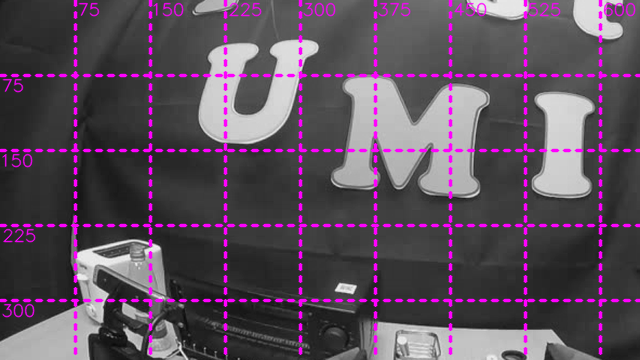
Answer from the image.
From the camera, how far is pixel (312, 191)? The depth is 33.7 inches.
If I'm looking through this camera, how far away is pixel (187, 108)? 38.4 inches or so.
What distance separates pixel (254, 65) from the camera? 37.2 inches.
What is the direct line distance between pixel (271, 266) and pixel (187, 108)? It comes to 24.6 inches.
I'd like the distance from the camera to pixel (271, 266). Pixel (271, 266) sits about 24.6 inches away.
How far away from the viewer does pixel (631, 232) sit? The camera is 23.8 inches from pixel (631, 232).
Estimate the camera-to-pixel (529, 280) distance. About 26.8 inches.
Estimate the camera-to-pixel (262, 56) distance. Around 37.2 inches.
